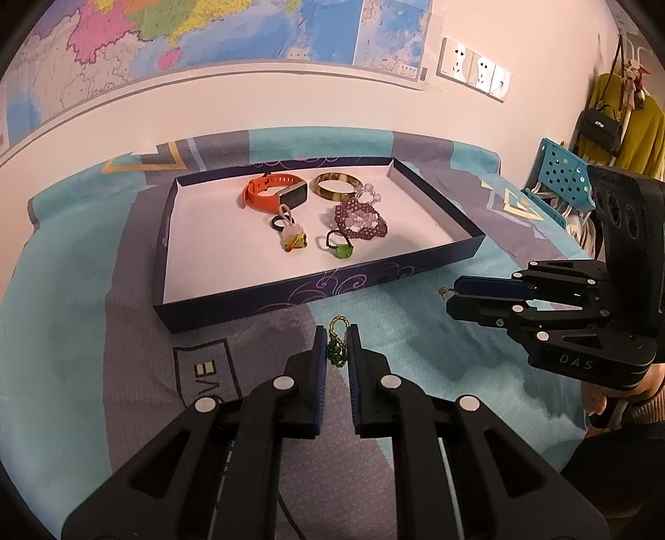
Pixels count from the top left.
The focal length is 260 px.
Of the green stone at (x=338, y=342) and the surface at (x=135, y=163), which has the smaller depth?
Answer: green stone at (x=338, y=342)
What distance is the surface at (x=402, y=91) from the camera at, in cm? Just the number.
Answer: 36.9
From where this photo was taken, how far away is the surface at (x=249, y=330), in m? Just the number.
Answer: 0.163
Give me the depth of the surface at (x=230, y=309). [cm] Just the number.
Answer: 15.5
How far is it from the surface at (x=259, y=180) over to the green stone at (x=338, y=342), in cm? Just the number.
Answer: 21.8
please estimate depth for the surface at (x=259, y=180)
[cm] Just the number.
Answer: 27.1
